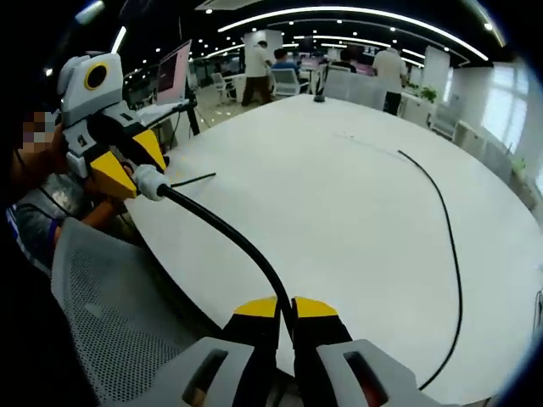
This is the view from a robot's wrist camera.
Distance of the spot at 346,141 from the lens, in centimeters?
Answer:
Its depth is about 50.0 cm.
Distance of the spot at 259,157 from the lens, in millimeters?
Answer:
The depth is 443 mm.
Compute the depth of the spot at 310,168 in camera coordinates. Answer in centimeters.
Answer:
40.0 cm from the camera.
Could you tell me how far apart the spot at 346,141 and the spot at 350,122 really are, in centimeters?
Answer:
Best guess: 21.7 cm.
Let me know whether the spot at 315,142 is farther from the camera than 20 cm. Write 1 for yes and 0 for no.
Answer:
1
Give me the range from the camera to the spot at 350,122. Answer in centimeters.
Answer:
Looks like 63.5 cm.
